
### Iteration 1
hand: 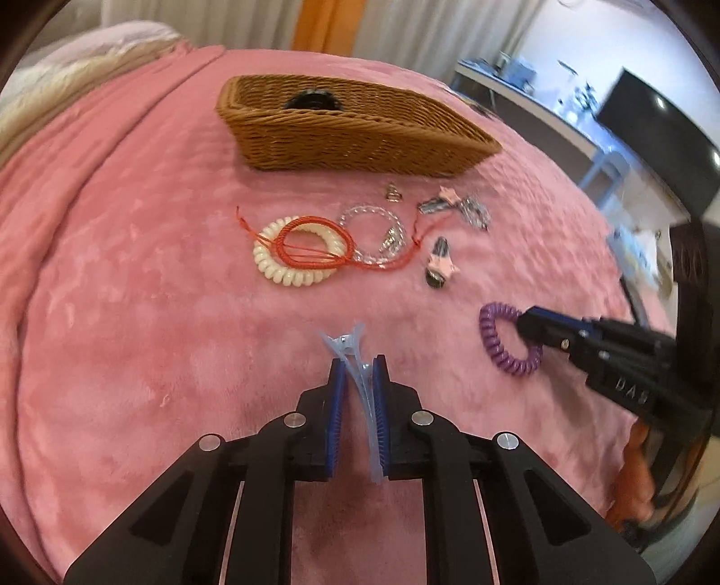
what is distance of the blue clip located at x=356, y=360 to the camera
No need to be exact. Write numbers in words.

thirteen centimetres

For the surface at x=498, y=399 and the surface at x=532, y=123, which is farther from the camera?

the surface at x=532, y=123

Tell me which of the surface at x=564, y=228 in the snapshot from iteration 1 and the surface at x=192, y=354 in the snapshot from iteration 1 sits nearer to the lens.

the surface at x=192, y=354 in the snapshot from iteration 1

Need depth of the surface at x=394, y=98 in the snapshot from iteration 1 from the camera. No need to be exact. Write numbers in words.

thirty-two centimetres


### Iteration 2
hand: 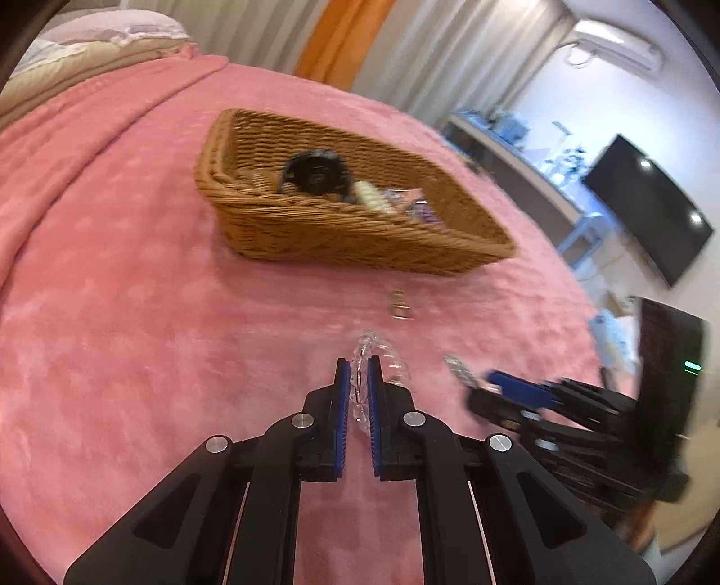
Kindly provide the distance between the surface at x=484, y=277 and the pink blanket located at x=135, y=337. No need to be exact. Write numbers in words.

thirty-three centimetres

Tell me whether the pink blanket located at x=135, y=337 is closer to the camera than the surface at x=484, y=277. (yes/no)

yes

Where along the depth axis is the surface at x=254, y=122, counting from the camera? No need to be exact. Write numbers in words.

twenty-two centimetres

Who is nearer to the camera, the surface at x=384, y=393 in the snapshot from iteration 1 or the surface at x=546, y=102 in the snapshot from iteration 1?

the surface at x=384, y=393 in the snapshot from iteration 1


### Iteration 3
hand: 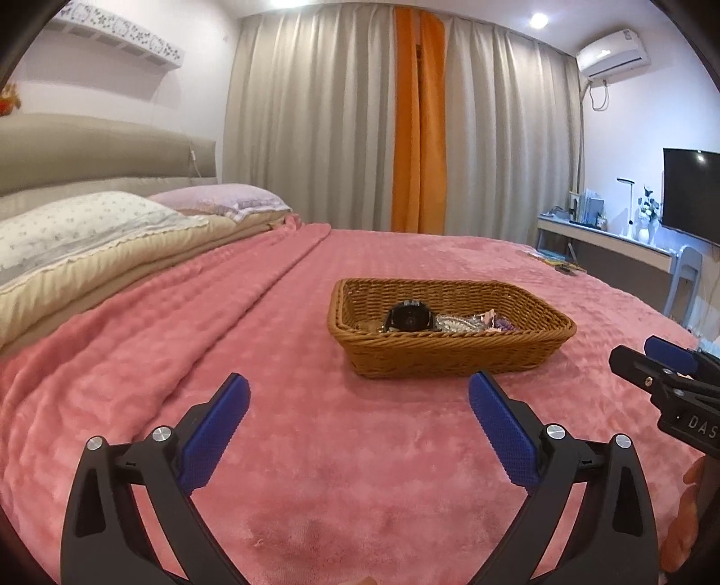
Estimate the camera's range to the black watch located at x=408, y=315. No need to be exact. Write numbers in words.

thirty-two centimetres

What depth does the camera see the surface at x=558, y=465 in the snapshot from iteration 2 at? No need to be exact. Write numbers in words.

nine centimetres

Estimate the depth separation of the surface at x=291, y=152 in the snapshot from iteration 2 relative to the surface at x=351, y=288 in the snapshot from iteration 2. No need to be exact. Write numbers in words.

six centimetres

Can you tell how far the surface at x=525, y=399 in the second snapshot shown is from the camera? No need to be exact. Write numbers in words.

seventeen centimetres

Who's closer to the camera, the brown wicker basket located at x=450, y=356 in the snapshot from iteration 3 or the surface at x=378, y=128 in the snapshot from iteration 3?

the brown wicker basket located at x=450, y=356 in the snapshot from iteration 3

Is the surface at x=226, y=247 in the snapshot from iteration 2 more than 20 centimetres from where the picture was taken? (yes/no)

no

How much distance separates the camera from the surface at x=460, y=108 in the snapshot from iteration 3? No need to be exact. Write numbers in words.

one hundred sixty-nine centimetres

